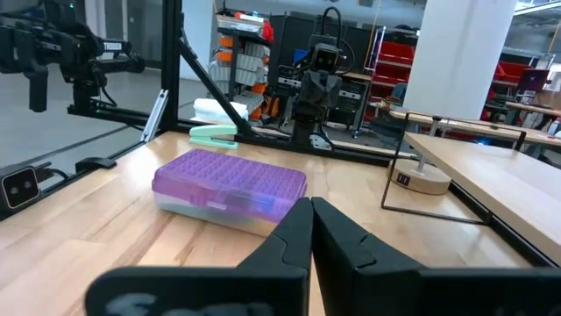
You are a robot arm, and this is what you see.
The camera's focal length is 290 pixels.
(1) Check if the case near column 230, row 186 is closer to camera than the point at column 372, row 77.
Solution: Yes
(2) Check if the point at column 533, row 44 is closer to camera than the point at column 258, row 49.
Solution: No
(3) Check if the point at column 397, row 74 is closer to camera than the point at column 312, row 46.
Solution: No
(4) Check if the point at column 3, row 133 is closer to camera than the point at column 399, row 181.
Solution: No
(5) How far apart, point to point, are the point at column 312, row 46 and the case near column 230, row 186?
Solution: 0.39 meters
